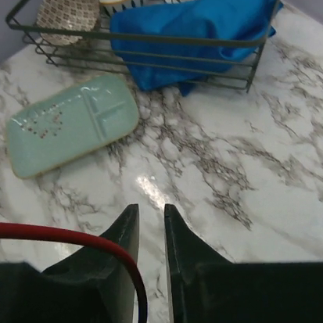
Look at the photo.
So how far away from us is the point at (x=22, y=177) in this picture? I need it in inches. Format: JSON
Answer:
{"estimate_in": 18.3}
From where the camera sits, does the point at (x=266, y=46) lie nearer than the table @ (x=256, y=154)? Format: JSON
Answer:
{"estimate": false}
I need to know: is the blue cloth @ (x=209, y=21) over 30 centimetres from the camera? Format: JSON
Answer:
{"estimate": true}
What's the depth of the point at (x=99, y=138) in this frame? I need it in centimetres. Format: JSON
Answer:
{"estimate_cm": 48.6}
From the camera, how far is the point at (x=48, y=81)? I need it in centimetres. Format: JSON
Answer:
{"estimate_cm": 57.8}
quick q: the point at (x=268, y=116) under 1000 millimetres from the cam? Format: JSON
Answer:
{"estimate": true}
